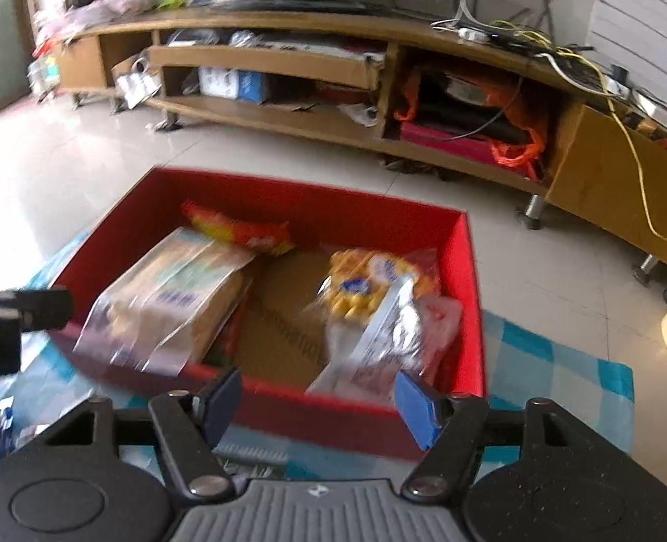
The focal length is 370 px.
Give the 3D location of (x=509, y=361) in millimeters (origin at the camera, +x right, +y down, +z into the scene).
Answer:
(145, 72, 278)

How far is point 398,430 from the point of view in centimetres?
17.9

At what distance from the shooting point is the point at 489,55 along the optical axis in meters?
0.604

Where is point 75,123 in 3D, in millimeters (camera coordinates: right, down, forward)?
(-1079, -643, 1216)

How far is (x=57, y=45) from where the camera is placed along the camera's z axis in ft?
3.502

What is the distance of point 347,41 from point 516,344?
726mm

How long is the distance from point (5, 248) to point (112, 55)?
2.793ft

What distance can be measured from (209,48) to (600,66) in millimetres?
1023

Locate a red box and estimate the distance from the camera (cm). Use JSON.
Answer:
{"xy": [472, 302], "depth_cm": 22.9}

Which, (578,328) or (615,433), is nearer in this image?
(615,433)

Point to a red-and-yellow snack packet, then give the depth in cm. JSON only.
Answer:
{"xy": [239, 231], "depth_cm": 26.7}

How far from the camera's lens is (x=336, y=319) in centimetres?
26.0

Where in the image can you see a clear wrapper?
[385, 342]

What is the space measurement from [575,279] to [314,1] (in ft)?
3.277

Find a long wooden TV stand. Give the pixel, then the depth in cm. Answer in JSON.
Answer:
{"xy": [274, 61], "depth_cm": 75.3}

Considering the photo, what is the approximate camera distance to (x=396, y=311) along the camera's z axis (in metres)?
0.235

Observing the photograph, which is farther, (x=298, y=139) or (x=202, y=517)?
(x=298, y=139)

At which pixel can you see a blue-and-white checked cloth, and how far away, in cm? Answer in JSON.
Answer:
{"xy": [555, 357], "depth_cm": 28.6}

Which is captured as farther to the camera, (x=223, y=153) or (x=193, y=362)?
(x=223, y=153)

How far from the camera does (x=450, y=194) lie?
0.908 m

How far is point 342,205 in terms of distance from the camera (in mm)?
309

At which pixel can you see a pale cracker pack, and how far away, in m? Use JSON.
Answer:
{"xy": [179, 302], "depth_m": 0.195}

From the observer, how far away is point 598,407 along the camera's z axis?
0.246m
